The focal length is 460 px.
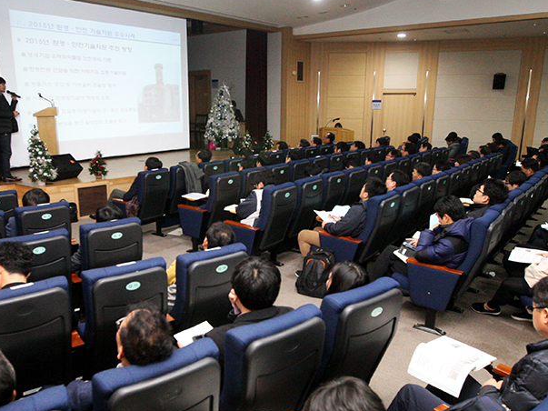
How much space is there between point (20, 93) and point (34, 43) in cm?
93

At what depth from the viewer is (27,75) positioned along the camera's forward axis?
8.24 m

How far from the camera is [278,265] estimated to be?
5.22m

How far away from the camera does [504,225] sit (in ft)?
13.7

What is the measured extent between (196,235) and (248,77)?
8.92 meters

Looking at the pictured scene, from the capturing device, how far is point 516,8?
9264mm

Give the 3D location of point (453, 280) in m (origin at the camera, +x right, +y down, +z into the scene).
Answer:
(1.41, 0.59, 3.53)

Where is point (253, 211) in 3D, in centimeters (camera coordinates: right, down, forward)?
(-23, 7, 499)

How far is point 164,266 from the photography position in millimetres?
2721

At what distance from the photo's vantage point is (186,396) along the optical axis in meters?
1.52

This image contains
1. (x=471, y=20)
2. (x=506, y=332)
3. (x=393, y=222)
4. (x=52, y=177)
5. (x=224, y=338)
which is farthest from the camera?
(x=471, y=20)

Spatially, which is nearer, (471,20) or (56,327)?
(56,327)

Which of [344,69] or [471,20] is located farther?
[344,69]

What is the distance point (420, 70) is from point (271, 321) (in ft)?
42.5

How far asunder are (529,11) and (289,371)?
9909 millimetres

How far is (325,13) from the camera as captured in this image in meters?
11.5

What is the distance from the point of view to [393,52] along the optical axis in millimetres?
13470

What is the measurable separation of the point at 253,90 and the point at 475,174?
318 inches

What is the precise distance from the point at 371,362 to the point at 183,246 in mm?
3861

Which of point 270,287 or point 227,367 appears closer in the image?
point 227,367

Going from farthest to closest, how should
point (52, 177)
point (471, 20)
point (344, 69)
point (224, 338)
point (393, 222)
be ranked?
point (344, 69) → point (471, 20) → point (52, 177) → point (393, 222) → point (224, 338)

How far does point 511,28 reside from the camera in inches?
414

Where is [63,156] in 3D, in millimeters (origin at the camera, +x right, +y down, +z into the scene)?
(-3526, -809, 7749)
